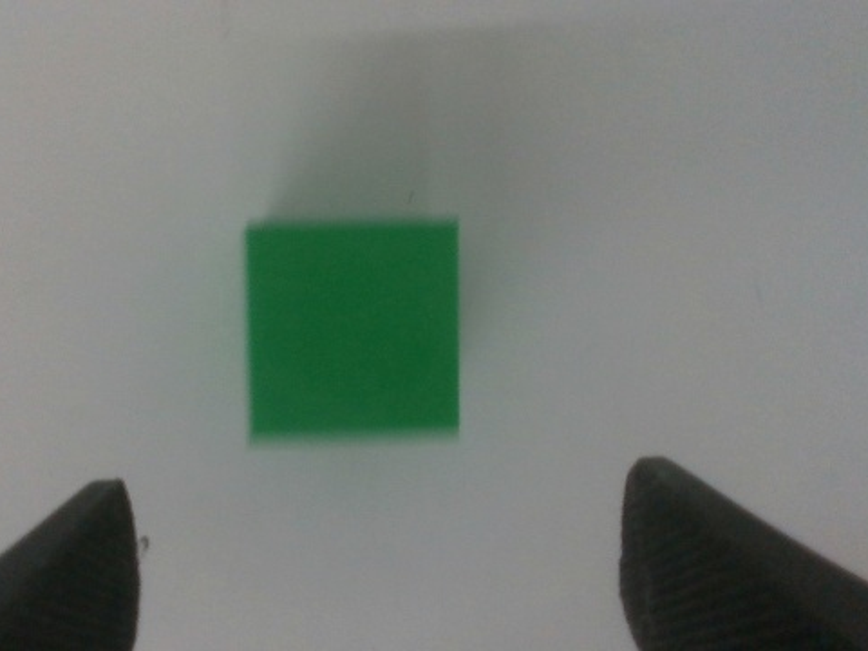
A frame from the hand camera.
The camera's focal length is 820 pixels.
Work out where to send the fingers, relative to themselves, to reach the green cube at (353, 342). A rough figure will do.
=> left by 0 inches, up by 0 inches and forward by 3 inches
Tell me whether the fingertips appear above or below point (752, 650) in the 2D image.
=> above
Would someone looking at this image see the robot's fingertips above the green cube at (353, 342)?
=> no
